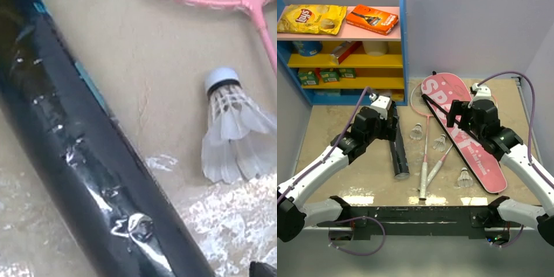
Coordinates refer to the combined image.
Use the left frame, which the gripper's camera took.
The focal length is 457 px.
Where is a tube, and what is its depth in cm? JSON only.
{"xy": [96, 201], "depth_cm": 28.3}
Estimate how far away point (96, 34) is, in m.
0.369
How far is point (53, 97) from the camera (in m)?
0.295
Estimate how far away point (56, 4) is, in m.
0.373
